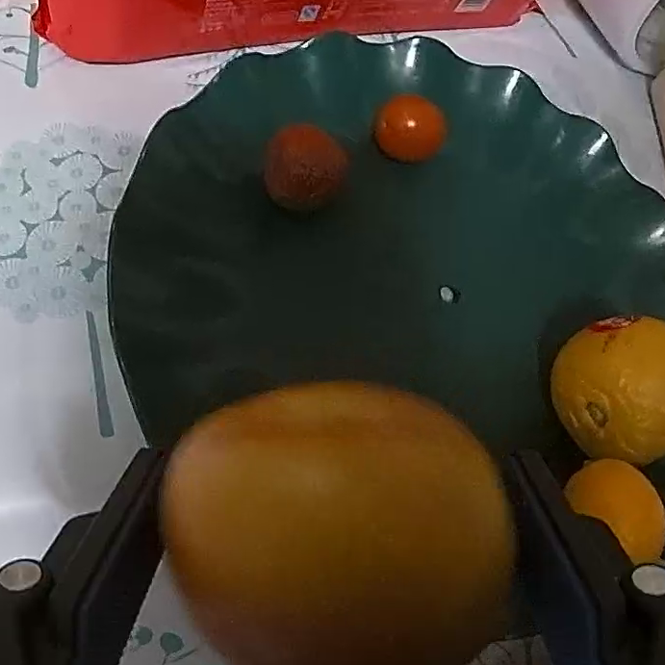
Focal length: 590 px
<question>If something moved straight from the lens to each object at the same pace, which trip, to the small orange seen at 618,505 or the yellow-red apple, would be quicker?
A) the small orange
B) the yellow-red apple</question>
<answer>B</answer>
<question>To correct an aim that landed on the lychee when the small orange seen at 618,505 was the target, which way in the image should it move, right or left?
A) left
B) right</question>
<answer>B</answer>
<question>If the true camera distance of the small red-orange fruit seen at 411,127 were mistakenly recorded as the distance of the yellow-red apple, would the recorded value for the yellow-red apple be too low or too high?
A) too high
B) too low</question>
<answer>A</answer>
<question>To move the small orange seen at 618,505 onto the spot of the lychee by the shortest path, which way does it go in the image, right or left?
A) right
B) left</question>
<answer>B</answer>
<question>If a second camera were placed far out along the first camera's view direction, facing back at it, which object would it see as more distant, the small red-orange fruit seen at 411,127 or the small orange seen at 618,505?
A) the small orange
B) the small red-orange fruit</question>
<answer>A</answer>
